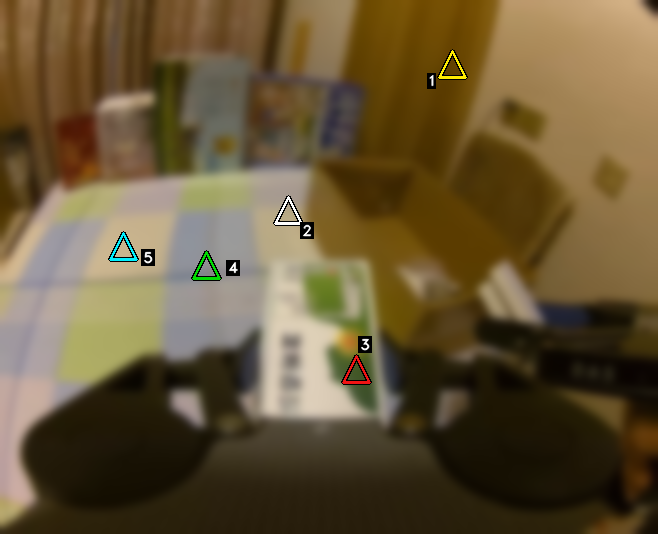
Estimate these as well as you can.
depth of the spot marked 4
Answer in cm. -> 44.4
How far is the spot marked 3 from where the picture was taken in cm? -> 11.7
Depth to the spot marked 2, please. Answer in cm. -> 59.1
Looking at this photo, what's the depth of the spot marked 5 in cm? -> 43.7
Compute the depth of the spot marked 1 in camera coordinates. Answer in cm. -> 75.8
